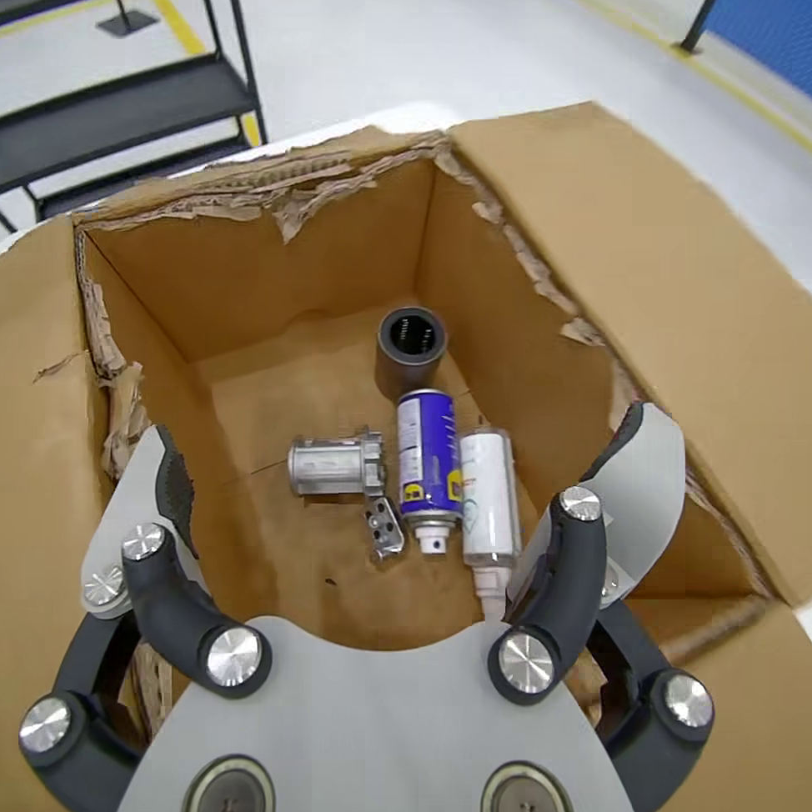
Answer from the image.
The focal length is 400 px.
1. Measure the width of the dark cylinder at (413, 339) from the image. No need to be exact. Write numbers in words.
Two inches.
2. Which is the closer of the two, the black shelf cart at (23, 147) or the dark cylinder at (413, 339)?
The dark cylinder.
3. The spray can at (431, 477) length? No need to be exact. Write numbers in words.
Four inches.
